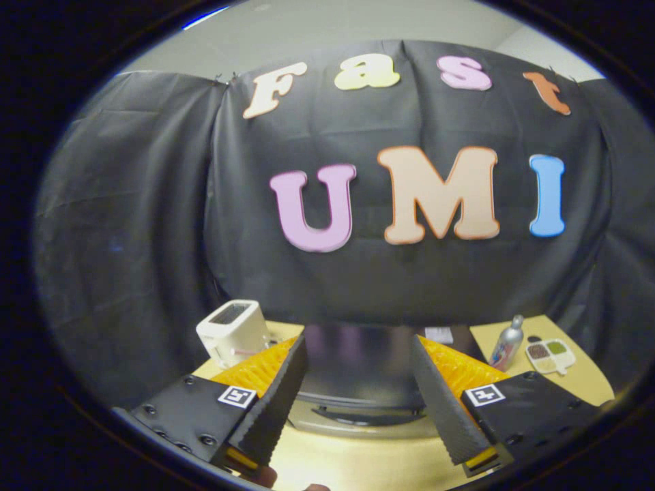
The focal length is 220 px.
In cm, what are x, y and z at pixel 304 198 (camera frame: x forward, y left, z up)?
(69.6, 7.6, 17.2)

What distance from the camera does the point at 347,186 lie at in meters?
0.639

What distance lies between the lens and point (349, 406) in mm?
214

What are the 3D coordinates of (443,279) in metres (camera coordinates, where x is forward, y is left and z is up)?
(0.604, -0.346, -0.117)

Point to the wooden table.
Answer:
[359,464]

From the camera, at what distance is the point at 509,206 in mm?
487

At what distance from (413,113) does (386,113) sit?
8.1 centimetres

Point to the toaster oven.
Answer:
[359,368]

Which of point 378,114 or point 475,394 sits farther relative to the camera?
point 378,114

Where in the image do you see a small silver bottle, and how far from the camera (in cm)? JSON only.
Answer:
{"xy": [508, 344], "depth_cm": 31.9}

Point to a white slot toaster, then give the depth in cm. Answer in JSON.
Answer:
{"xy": [233, 331], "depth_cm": 46.6}

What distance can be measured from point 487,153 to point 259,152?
2.463ft

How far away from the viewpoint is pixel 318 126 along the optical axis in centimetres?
63.5

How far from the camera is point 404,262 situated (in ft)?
2.074

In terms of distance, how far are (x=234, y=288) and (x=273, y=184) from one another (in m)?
0.504

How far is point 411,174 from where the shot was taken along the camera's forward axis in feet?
1.859

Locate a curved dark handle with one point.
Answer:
(359, 413)

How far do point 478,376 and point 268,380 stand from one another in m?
0.100

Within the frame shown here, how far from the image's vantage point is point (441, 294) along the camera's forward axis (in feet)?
2.017

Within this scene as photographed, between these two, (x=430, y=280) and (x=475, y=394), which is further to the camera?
(x=430, y=280)

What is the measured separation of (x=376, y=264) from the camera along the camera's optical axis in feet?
2.168

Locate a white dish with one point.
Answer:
(550, 356)

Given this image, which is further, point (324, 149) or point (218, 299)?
point (218, 299)
